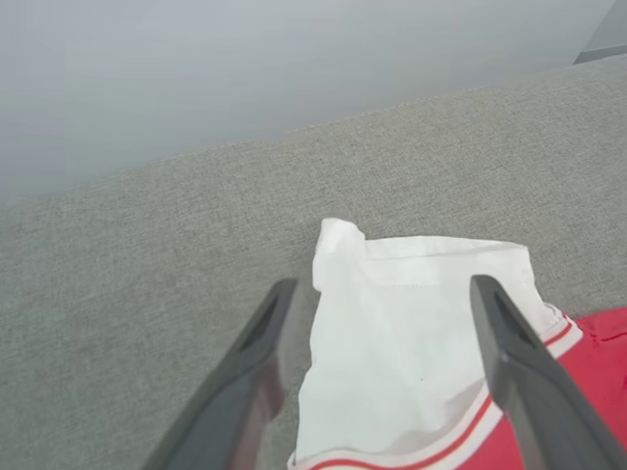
> Depth reading at the spot at <542, 21>? No need to be exact.
Approximately 51 cm.
> Depth reading at the spot at <461, 204>? No need to be exact.
Approximately 27 cm.
> Depth reading at the spot at <483, 174>? No need to be exact.
Approximately 28 cm.
> Depth reading at the spot at <150, 320>? No need to be exact.
Approximately 23 cm.
> Depth reading at the spot at <401, 231>? No need to be exact.
Approximately 26 cm.
> Depth reading at the spot at <475, 185>? No need to be exact.
Approximately 27 cm.
> how far away is the spot at <493, 463> from the camera in this shot
No need to be exact.
Approximately 19 cm.
> Kindly provide the distance between the spot at <461, 204> and the spot at <493, 463>. No need to be exact.
Approximately 15 cm.
